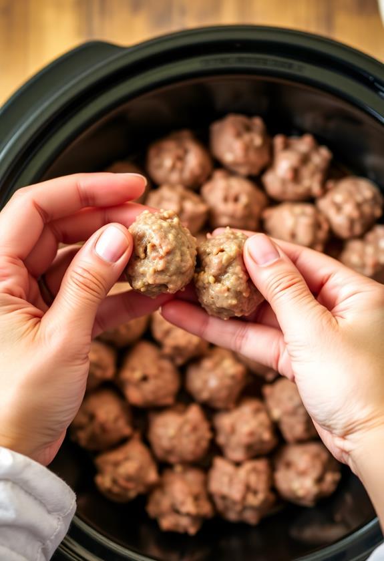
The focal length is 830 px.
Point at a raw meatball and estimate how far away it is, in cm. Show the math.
Pixel: (225, 277)
Edges: (217, 235), (232, 316)
Size in the image = sqrt((232 - 217)**2 + (316 - 235)**2) = 82 px
Actual size ~ 4.0 cm
Distance from the camera = focal length * actual size / size in the image = 830 * 4.0 / 82 = 40.5 cm
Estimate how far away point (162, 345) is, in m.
0.504
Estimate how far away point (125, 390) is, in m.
0.505
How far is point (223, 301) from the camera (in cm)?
39.8
